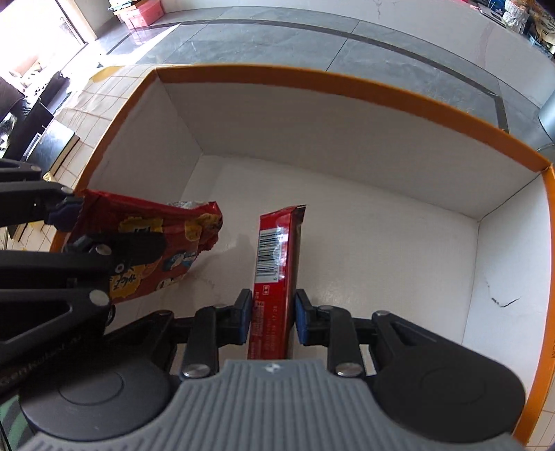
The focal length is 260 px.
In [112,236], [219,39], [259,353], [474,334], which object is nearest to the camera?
[112,236]

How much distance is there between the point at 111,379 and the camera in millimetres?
45

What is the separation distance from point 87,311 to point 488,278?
0.245m

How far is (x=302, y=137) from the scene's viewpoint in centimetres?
18.0

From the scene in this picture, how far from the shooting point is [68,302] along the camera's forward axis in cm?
6.5

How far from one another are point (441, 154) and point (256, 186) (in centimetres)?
15.5

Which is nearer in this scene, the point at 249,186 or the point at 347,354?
the point at 347,354

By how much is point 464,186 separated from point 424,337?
5.80 inches

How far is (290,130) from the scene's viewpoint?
17.7 centimetres

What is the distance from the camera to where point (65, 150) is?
0.962 ft

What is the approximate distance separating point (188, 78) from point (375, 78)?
0.919m

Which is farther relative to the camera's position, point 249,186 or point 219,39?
point 219,39

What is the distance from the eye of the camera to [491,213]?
16.5 centimetres

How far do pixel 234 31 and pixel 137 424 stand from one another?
145.9 centimetres

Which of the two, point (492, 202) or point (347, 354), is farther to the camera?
point (492, 202)

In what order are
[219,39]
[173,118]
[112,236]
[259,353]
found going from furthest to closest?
[219,39] → [173,118] → [259,353] → [112,236]

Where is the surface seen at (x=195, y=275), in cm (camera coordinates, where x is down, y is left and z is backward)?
(3.5, 6.7, -21.3)

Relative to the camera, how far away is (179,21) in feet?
3.845

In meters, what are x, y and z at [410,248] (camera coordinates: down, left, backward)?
(0.013, -0.113, -0.197)

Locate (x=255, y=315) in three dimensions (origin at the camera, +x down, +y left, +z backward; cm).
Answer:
(4.2, 1.0, -12.8)

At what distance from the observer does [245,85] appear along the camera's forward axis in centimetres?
14.4

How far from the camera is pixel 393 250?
7.81 inches

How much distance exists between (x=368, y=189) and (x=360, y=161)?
0.038 metres
